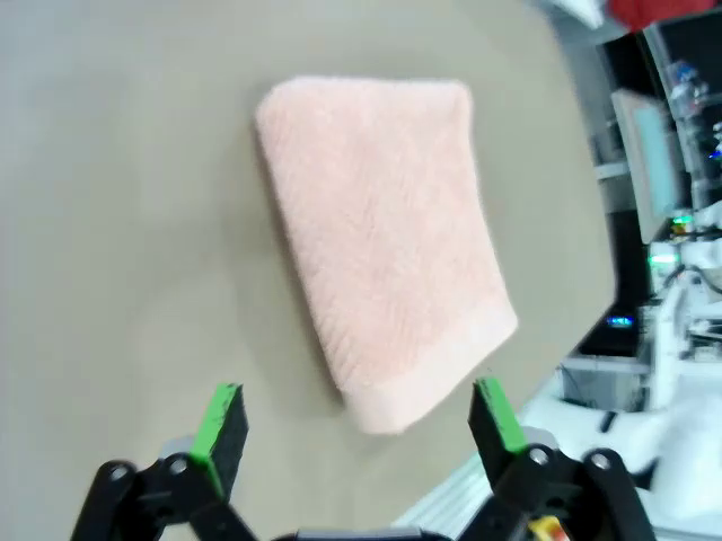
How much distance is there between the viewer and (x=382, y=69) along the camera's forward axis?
370 millimetres

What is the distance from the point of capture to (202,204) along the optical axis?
0.264 meters

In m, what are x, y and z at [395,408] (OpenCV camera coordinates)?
(0.024, 0.091, 0.274)

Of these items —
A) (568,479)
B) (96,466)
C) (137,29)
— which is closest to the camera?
(568,479)

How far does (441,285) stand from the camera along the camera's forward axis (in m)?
0.310

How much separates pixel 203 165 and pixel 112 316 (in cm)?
12.0

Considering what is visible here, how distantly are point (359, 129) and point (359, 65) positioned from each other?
0.427ft

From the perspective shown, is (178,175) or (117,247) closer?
(117,247)

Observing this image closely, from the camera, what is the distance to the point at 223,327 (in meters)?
0.269

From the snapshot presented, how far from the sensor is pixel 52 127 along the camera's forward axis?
200 mm

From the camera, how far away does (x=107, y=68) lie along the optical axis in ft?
0.726

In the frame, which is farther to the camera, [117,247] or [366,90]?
[366,90]

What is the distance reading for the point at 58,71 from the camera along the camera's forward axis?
0.654ft

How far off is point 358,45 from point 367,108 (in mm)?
134

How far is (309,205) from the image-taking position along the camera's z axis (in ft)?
0.836

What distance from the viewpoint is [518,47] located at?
545 millimetres

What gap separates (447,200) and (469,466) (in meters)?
0.521

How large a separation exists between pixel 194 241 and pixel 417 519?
1.817 feet

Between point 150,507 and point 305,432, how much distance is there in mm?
223

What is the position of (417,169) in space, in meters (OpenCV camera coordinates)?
(0.044, -0.081, 0.301)

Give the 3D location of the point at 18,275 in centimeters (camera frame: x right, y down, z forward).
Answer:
(-20.8, -0.1, 18.7)

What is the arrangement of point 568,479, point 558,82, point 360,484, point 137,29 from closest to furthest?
point 568,479 → point 137,29 → point 360,484 → point 558,82

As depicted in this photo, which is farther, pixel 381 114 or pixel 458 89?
pixel 458 89
